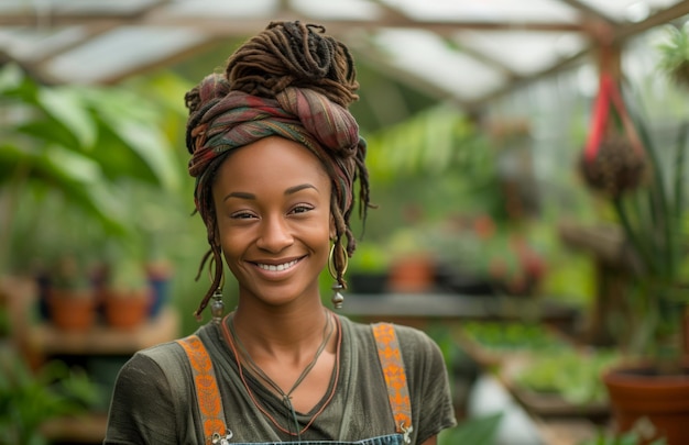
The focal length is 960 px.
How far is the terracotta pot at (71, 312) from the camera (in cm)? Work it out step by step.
Endpoints: (50, 306), (95, 306)
Actual size ≈ 19.1 cm
Apparent size = 95 − 50 = 45 px
Depth = focal length × actual size ÷ apparent size = 960 × 19.1 ÷ 45 = 407.5 cm
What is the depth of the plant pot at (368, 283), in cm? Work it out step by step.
Endpoints: (348, 282), (387, 283)
Actual size ≈ 24.7 cm
Apparent size = √((387 − 348)² + (283 − 282)²) = 39 px
Depth = focal length × actual size ÷ apparent size = 960 × 24.7 ÷ 39 = 608.0 cm
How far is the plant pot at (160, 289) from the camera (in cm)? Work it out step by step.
Endpoints: (153, 261), (155, 317)
Actual size ≈ 25.2 cm
Apparent size = √((155 − 153)² + (317 − 261)²) = 56 px
Depth = focal length × actual size ÷ apparent size = 960 × 25.2 ÷ 56 = 432.0 cm
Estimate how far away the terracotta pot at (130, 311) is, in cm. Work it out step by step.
Endpoints: (105, 301), (149, 301)
Actual size ≈ 18.8 cm
Apparent size = 149 − 105 = 44 px
Depth = focal length × actual size ÷ apparent size = 960 × 18.8 ÷ 44 = 410.2 cm
